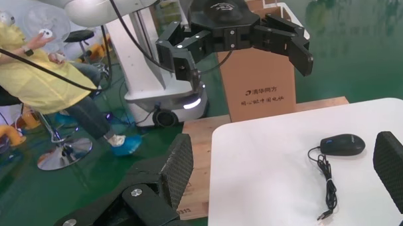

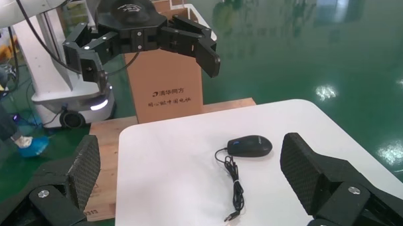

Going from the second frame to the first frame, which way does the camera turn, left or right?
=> left
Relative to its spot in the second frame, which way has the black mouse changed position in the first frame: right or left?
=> right
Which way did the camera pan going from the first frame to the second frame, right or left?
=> right
